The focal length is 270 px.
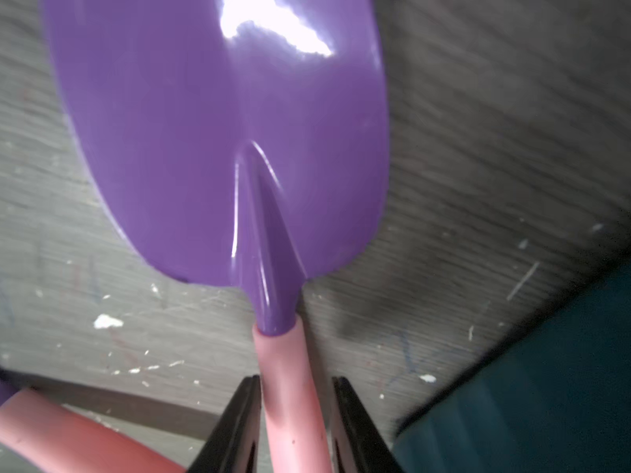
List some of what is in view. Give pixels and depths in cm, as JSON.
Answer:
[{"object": "purple shovel", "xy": [222, 144], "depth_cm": 6.1}]

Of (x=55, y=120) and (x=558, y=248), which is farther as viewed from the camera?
(x=558, y=248)

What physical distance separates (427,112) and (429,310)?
0.217 feet

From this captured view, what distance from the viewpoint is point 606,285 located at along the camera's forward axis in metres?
0.096

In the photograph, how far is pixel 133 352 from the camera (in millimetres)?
105

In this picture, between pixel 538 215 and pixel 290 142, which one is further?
pixel 538 215

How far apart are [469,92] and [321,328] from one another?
8.3 centimetres

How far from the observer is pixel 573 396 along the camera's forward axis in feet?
0.291

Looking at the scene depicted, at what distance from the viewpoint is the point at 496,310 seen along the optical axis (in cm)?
10.4

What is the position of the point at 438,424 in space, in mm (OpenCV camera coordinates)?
(56, 80, 124)

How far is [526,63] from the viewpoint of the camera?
64 mm

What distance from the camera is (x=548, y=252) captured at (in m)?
0.092

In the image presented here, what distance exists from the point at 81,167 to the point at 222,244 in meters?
0.042

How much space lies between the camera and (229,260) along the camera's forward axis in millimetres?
75

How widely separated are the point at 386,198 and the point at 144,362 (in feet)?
0.377

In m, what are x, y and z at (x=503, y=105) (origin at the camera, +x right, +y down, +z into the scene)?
(0.046, -0.030, 0.069)

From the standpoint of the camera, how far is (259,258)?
2.84 inches
